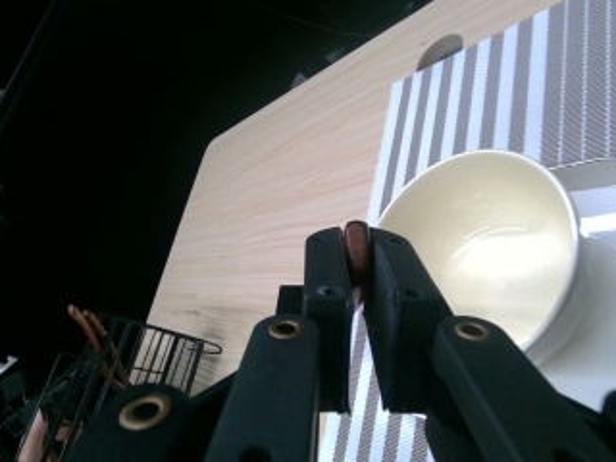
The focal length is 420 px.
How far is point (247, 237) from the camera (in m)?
0.55
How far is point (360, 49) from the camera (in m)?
0.51
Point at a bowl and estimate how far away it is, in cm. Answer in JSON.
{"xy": [484, 214], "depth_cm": 25.1}
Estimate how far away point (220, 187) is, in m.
0.69
